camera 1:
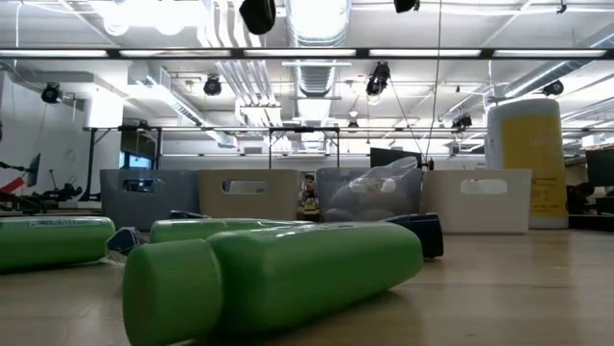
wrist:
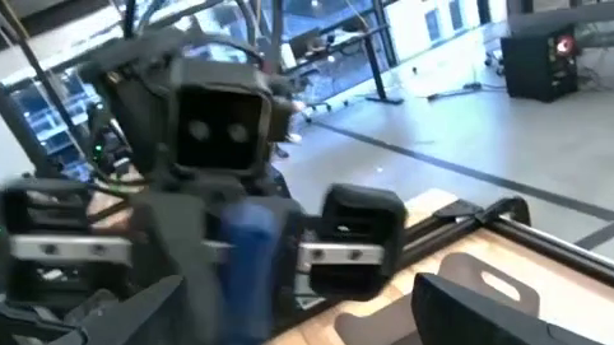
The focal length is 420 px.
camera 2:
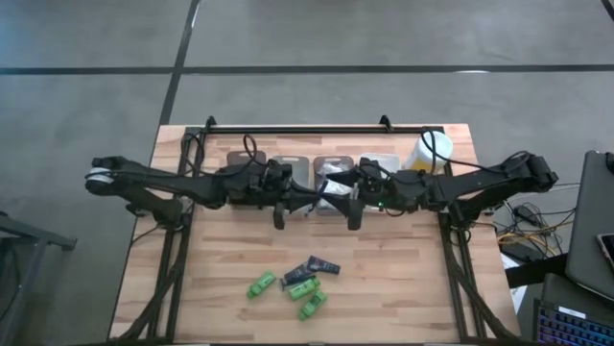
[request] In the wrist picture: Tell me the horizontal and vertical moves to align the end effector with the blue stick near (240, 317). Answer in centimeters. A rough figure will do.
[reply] left by 2 cm and down by 2 cm
